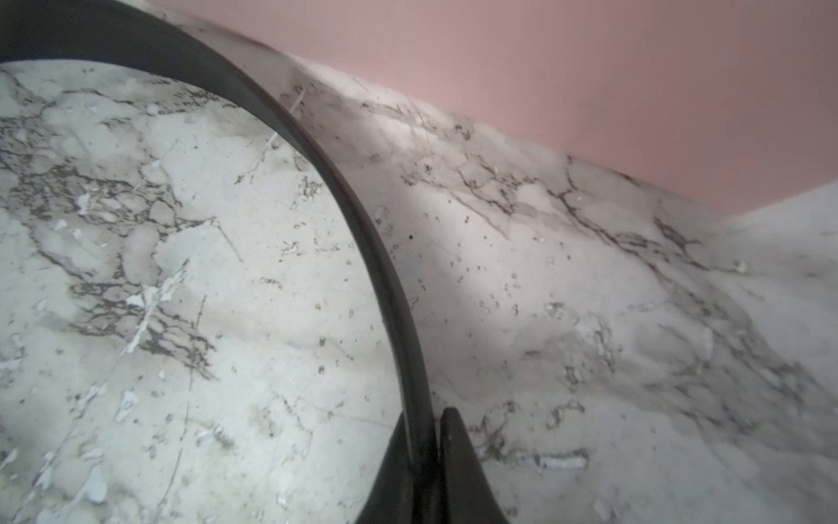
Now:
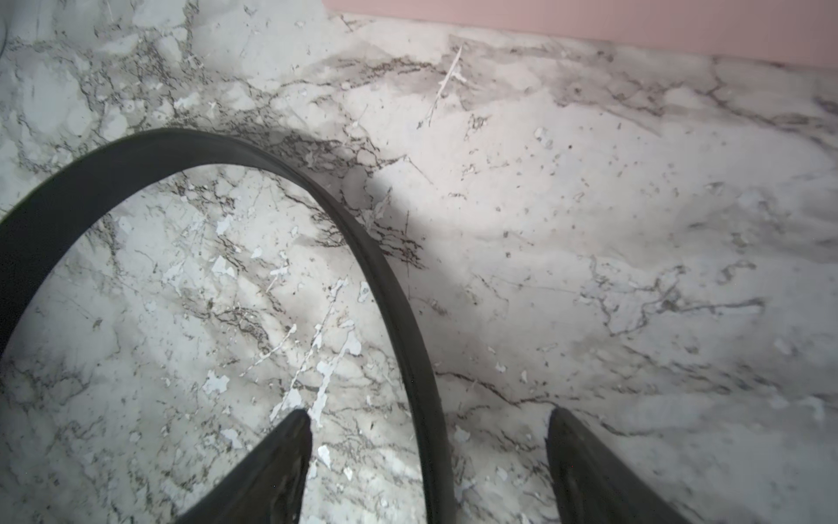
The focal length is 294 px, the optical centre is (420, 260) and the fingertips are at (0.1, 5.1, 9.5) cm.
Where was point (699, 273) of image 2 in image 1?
[528, 413]
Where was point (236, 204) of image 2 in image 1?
out of view
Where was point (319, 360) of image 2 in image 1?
[41, 509]
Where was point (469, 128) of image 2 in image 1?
[299, 194]
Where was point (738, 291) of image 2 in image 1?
[565, 439]
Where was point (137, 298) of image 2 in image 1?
out of view
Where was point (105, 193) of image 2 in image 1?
out of view
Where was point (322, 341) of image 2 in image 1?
[51, 479]
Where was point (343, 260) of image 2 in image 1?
[104, 356]
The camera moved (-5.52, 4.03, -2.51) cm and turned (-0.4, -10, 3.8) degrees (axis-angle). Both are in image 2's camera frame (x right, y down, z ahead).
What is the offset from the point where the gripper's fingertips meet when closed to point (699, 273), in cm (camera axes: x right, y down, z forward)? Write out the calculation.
Match in image 1: (528, 413)
Lens distortion: small
Corrected for the turn = (528, 413) rotated by (0.4, 10, -3.8) degrees = (601, 414)
Shift in y = 414 - 273 = 141 px
Pixels from centre = 414 - 260 = 154 px
Depth = (focal length * move down - pixels from centre * move ahead) / shift = (294 * 4.03 - 154 * (-2.51)) / 141 = (1184.82 - (-386.54)) / 141 = 1571.36 / 141 = 11.1 cm
Right of the camera = (x - centre x) * depth / focal length = (699 - 420) * 11.1 / 294 = 10.5 cm
Down from the camera = (y - centre y) * depth / focal length = (273 - 260) * 11.1 / 294 = 0.5 cm
From the fingertips = (right, down, depth) - fingertips = (10.5, 0.5, 11.1) - (0.1, 5.1, 9.5) = (10.4, -4.6, 1.6) cm
Between the fingers? no
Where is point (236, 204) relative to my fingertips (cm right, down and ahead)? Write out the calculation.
Match in image 1: out of view, so can't triangulate
Estimated depth ≈ 17.7 cm
Right of the camera ≈ -11.1 cm
Down from the camera ≈ -3.2 cm
From the fingertips = (right, down, depth) - fingertips = (-11.1, -3.2, 17.7) - (0.1, 5.1, 9.5) = (-11.2, -8.3, 8.2) cm
Between the fingers? no
